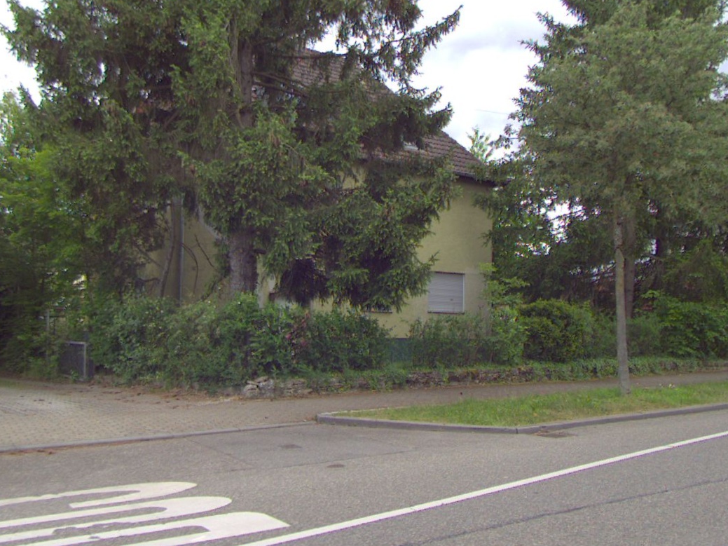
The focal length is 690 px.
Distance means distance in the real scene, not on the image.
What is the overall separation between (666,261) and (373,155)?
409 inches

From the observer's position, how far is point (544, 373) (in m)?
16.5

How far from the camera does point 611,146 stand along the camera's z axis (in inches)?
497

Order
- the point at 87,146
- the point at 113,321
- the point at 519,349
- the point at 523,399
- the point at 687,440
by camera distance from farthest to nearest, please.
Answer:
1. the point at 519,349
2. the point at 113,321
3. the point at 87,146
4. the point at 523,399
5. the point at 687,440

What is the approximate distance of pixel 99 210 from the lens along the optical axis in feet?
56.4

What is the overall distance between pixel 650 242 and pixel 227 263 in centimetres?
1603

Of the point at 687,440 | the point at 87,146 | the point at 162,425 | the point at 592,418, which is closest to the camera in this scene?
the point at 687,440

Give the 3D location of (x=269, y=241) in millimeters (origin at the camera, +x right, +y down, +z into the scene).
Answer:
(-1724, -551, 12411)

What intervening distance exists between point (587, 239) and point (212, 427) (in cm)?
1552

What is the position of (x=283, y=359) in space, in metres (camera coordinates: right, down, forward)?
(-1.51, 1.54, 12.75)

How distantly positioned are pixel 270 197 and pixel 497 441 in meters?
6.56

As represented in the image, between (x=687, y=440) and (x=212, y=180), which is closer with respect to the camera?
(x=687, y=440)

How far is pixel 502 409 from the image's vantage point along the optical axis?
1106cm

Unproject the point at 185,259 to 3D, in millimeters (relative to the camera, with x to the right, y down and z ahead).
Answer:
(-5253, -384, 19835)

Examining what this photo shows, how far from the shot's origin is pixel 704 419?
416 inches

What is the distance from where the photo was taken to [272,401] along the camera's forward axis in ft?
36.9

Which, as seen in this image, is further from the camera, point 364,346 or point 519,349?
point 519,349

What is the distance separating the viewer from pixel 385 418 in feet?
33.5

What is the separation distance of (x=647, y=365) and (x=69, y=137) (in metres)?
15.3

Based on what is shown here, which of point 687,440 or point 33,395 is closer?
point 687,440

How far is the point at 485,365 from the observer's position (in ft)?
51.3

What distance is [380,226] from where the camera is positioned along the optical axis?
1284 centimetres

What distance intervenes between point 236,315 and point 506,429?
5266mm
